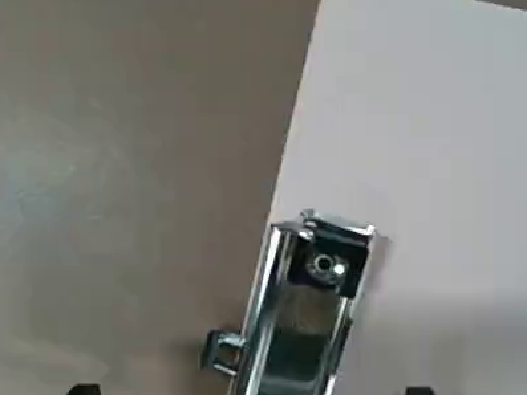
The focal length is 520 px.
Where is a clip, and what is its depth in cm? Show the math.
Pixel: (283, 359)
Edge pixels: (206, 344), (334, 382)
Apparent size = sqrt((334 - 206)**2 + (382 - 344)**2) = 134 px
Real size ~ 4.0 cm
Depth = focal length * real size / apparent size = 520 * 4.0 / 134 = 15.5 cm
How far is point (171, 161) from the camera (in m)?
0.152
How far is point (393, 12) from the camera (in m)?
0.134
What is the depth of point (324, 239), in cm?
13.9
